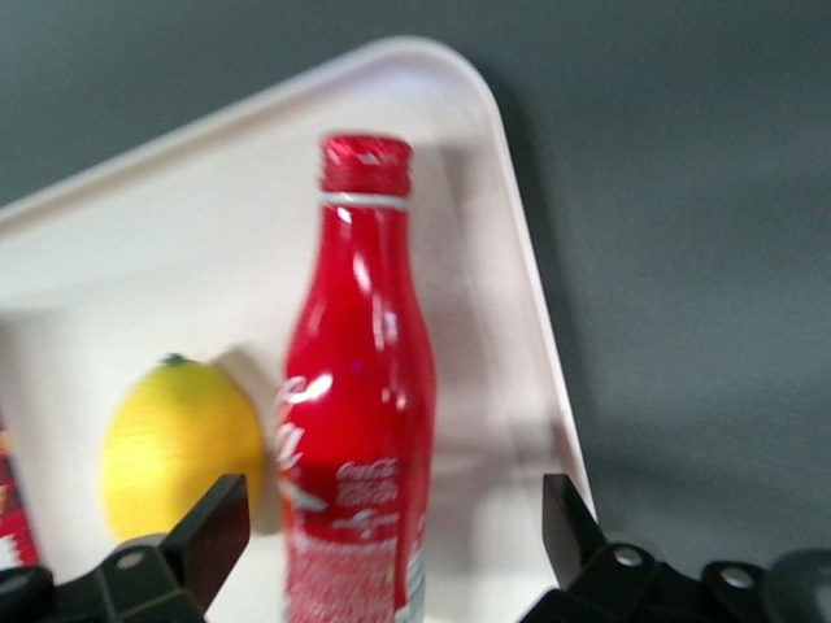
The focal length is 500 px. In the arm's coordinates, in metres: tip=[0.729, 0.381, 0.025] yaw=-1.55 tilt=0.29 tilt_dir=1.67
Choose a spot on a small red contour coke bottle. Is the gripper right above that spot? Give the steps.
Small red contour coke bottle: at (357, 428)
Going straight down, the gripper lands at: (389, 484)
Error right in the picture ≈ -0.006 m
Error up in the picture ≈ 0.021 m
Picture right, in the arm's axes = (cos(yaw), sin(yaw)) = (cos(-1.55), sin(-1.55)) = (0.021, -1.000)
Picture up, in the arm's axes = (-sin(yaw), cos(yaw)) = (1.000, 0.021)
Move = error right · picture right + error up · picture up = -0.006 · (0.021, -1.000) + 0.021 · (1.000, 0.021) = (0.021, 0.006) m
Goal = tip + move = (0.729, 0.381) + (0.021, 0.006) = (0.750, 0.387) m
Length of the move = √(0.021² + 0.006²) = 0.022 m
Lined up (within 0.02 m)? 0.022 ≥ 0.02, so no
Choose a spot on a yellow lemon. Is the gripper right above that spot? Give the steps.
Yellow lemon: at (181, 444)
Going straight down, the gripper lands at: (389, 484)
Error right in the picture ≈ -0.074 m
Error up in the picture ≈ 0.008 m
Picture right, in the arm's axes = (cos(yaw), sin(yaw)) = (cos(-1.55), sin(-1.55)) = (0.021, -1.000)
Picture up, in the arm's axes = (-sin(yaw), cos(yaw)) = (1.000, 0.021)
Move = error right · picture right + error up · picture up = -0.074 · (0.021, -1.000) + 0.008 · (1.000, 0.021) = (0.006, 0.074) m
Goal = tip + move = (0.729, 0.381) + (0.006, 0.074) = (0.735, 0.455) m
Length of the move = √(0.006² + 0.074²) = 0.074 m
Lined up (within 0.02 m)? 0.074 ≥ 0.02, so no
